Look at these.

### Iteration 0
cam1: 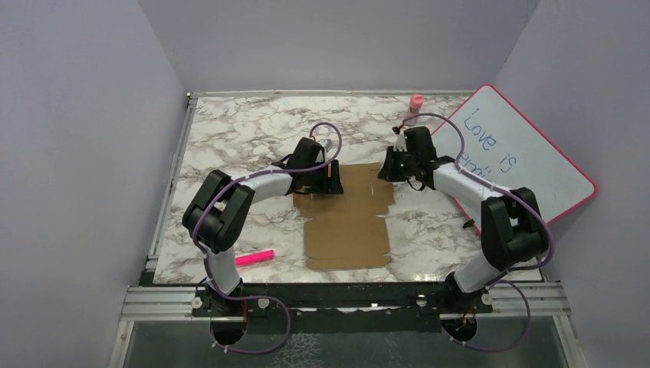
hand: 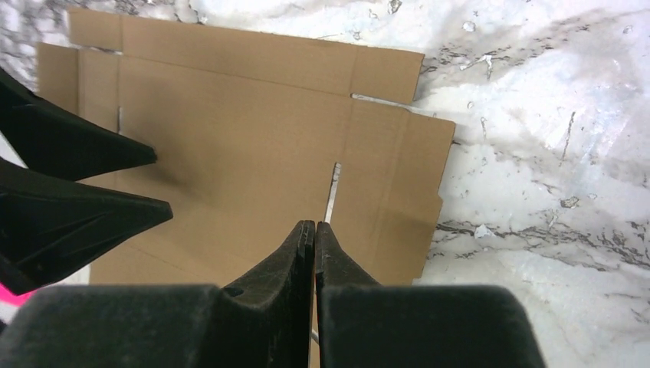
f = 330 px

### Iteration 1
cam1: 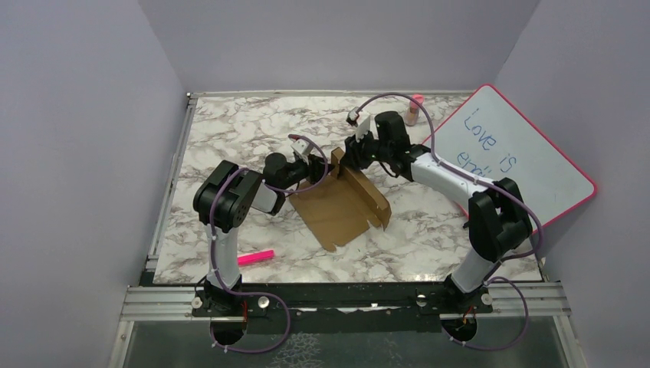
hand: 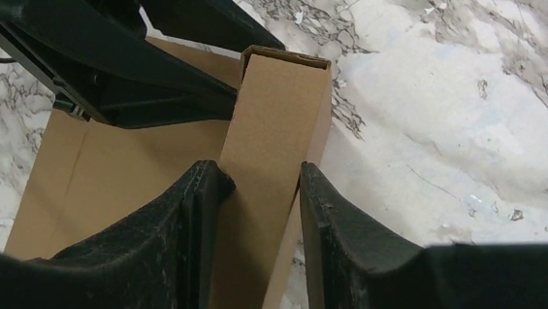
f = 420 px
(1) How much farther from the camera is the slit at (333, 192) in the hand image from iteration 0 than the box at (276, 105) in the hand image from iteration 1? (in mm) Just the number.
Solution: 64
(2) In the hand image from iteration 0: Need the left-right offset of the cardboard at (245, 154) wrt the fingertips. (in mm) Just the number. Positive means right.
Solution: -52
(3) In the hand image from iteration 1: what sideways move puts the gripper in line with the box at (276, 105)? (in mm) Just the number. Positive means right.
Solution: 7
